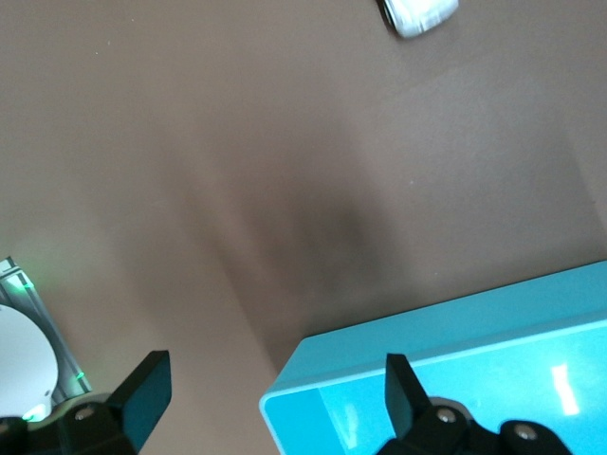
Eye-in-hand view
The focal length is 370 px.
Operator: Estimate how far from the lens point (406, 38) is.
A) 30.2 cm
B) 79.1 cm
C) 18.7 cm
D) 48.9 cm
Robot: A) 30.2 cm
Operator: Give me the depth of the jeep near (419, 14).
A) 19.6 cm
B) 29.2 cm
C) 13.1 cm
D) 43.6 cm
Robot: B) 29.2 cm
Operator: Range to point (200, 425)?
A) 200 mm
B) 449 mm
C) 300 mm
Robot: B) 449 mm
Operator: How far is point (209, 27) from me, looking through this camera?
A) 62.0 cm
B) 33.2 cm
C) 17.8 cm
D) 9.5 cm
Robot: B) 33.2 cm
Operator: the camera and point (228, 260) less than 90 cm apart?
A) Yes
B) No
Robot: A) Yes
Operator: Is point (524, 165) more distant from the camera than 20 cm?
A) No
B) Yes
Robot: B) Yes
